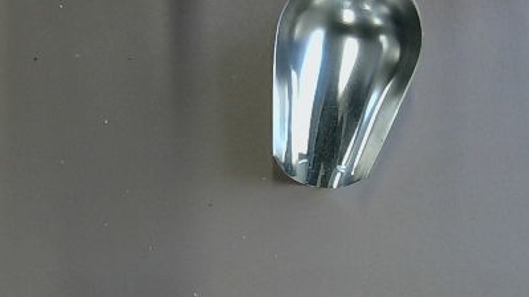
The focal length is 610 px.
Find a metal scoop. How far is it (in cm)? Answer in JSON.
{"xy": [349, 27], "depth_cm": 41.7}
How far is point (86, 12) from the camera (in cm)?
45.0
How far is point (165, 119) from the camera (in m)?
0.443
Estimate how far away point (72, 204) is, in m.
0.440
